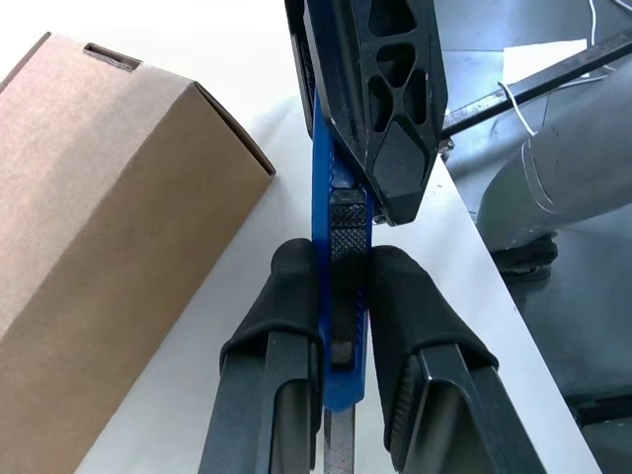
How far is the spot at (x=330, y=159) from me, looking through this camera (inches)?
The depth is 3.4 inches.
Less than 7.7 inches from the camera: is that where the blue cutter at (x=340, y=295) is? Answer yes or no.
yes
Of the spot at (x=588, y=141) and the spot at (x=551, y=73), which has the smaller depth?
The spot at (x=588, y=141) sits closer.
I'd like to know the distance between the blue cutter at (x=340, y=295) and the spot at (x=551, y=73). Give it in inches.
The distance is about 38.4 inches.
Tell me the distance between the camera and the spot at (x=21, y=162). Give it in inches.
I'd say 5.5 inches.
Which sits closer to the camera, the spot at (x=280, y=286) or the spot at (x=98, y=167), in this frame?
The spot at (x=280, y=286) is closer to the camera.
